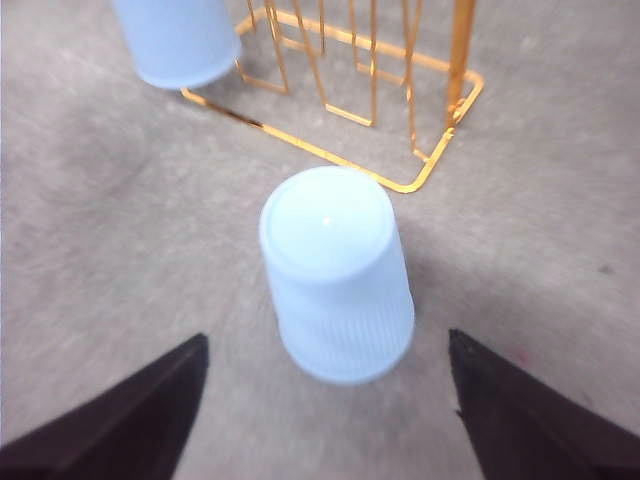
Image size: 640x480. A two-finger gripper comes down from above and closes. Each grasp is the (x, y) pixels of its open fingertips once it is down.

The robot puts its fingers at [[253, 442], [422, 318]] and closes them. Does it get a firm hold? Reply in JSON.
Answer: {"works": false, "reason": "misses"}

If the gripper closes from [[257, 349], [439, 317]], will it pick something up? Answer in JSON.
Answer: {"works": false, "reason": "slips"}

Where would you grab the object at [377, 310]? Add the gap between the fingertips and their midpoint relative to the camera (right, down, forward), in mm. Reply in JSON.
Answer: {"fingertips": [[251, 288], [421, 255]], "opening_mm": 79, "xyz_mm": [3, 15, 207]}

